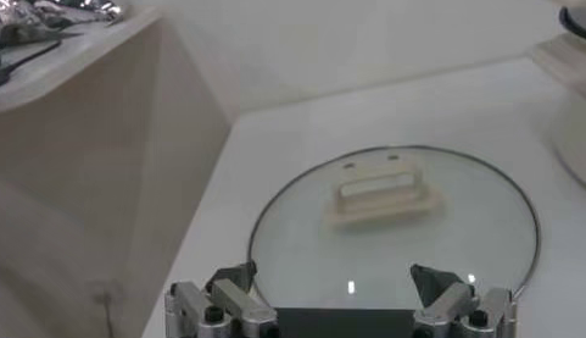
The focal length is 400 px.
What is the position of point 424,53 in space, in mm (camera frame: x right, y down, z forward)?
(218, -191, 649)

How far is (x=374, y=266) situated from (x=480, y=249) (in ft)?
0.309

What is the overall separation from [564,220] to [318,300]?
0.233 meters

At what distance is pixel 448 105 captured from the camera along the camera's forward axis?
0.566m

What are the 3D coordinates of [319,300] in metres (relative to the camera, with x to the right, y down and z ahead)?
(0.024, 0.114, 0.345)

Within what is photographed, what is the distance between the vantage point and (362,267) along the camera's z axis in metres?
0.361

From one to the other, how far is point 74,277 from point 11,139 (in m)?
0.392

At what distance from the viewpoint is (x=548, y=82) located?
21.49 inches

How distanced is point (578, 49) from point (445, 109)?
0.817 ft

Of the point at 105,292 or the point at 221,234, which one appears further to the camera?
the point at 105,292

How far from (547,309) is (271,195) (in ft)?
1.025

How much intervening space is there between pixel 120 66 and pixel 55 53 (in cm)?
23.7

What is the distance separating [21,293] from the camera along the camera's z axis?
42.73 inches

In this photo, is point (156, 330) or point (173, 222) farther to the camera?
point (173, 222)

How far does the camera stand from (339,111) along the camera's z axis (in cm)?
63.7

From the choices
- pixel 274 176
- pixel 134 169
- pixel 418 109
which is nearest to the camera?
pixel 274 176

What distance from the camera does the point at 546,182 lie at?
0.388m

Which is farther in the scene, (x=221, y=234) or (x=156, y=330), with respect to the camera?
(x=221, y=234)

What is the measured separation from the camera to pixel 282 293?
0.362m

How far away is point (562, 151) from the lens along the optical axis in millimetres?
391

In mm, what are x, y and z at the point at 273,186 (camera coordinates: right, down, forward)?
(-24, 22, 514)

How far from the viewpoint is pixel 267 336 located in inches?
5.76

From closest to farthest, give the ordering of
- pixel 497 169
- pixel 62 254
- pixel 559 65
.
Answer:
pixel 559 65 → pixel 497 169 → pixel 62 254
